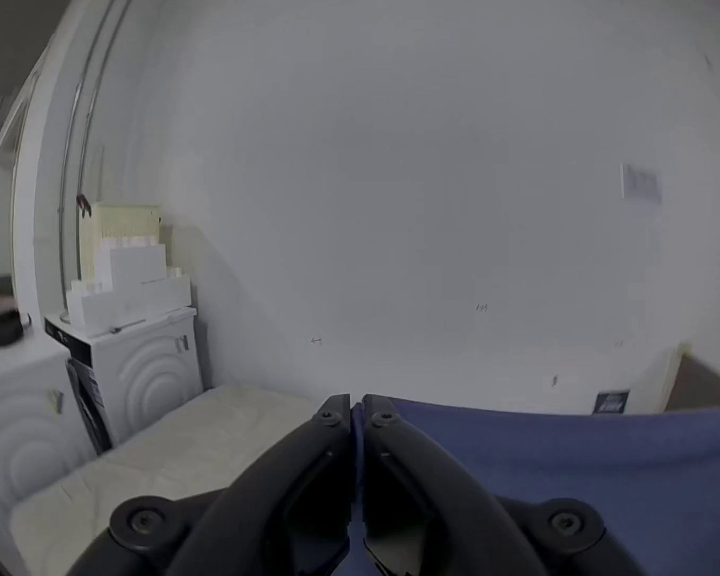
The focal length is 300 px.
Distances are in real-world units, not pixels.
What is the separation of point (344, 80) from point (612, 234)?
4.033ft

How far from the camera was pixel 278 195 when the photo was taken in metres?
1.201

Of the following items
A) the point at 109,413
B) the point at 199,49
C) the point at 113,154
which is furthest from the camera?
the point at 113,154

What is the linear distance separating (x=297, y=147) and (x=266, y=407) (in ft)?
3.535

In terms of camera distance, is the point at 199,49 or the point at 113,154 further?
the point at 113,154

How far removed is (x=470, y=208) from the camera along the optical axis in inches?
39.44

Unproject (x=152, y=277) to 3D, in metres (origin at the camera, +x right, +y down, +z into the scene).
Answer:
(-0.880, -0.033, 1.085)

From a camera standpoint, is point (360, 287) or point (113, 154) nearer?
point (360, 287)

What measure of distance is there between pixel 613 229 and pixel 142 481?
1777 mm

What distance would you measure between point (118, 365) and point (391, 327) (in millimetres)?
1065

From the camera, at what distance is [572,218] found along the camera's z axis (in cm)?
89.6

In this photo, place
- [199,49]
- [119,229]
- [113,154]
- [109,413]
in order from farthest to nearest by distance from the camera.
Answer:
[113,154] > [199,49] > [119,229] > [109,413]

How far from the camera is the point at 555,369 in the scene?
3.242ft

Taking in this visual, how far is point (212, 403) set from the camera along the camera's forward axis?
43.19 inches

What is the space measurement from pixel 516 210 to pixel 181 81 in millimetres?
1908

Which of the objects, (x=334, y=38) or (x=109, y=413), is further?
(x=334, y=38)

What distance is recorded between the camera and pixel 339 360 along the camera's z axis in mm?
1234

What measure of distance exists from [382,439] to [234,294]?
1395 millimetres

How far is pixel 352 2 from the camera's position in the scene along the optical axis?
0.968 m

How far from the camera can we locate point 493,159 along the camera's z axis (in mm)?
947

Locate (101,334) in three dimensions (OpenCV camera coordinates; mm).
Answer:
(-938, 189, 824)

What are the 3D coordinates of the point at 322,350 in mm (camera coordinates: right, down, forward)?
(-157, 267, 1249)

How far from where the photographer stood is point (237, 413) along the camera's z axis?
1056 millimetres
